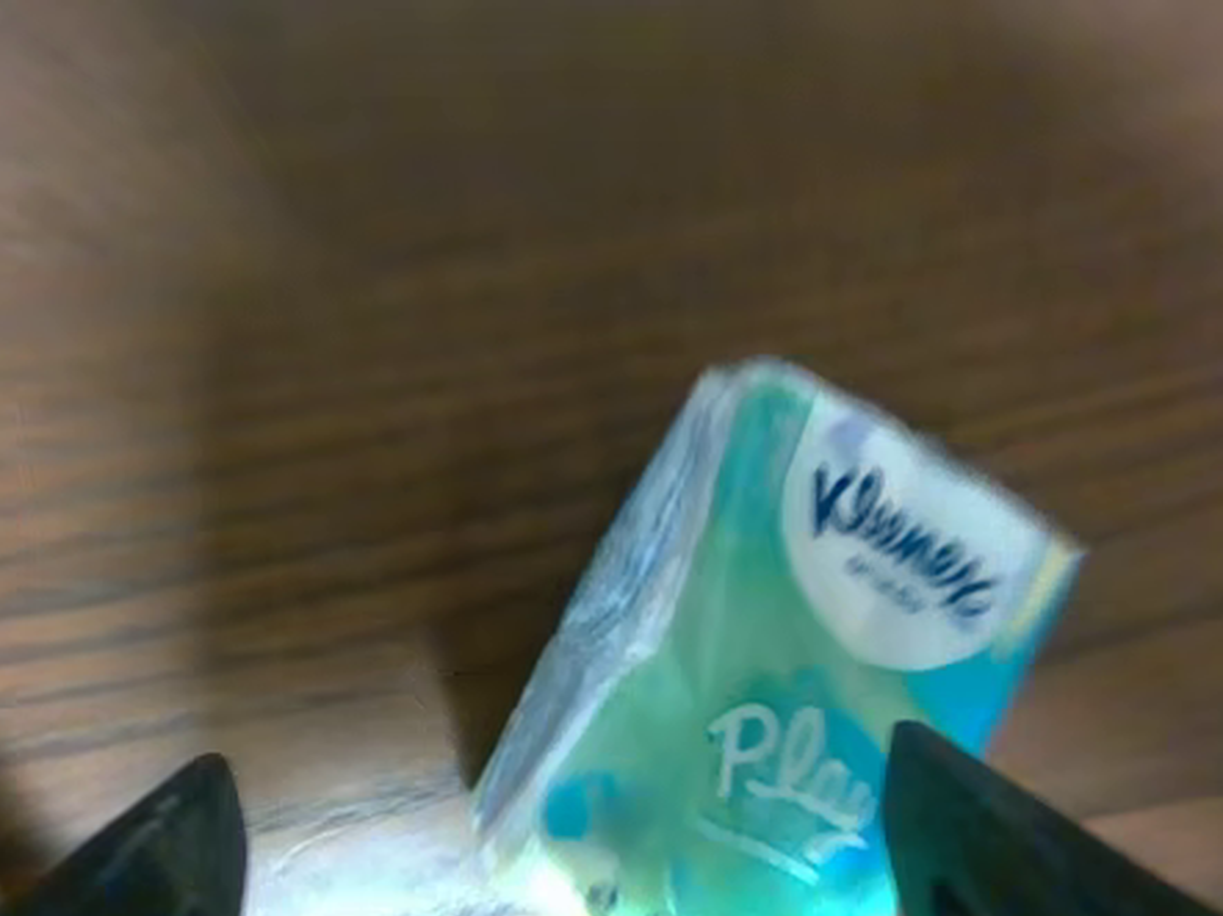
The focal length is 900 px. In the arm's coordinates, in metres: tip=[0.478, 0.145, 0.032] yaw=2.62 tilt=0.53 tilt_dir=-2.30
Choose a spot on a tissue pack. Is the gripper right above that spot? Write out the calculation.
Tissue pack: pixel (773, 690)
Spot straight below the gripper: (528, 801)
Offset right in the picture ~ 0.028 m
Offset up in the picture ~ 0.014 m
Picture right, in the arm's axes = (cos(yaw), sin(yaw)) = (cos(2.62), sin(2.62)) = (-0.867, 0.498)
Picture up, in the arm's axes = (-sin(yaw), cos(yaw)) = (-0.498, -0.867)
Move = offset right * picture right + offset up * picture up = 0.028 * (-0.867, 0.498) + 0.014 * (-0.498, -0.867) = (-0.031, 0.002) m
New position = tip + move = (0.478, 0.145) + (-0.031, 0.002) = (0.447, 0.147) m
Length of the move = sqrt((-0.031)**2 + 0.002**2) = 0.031 m
Lined up (within 0.02 m)? 0.031 >= 0.02, so no
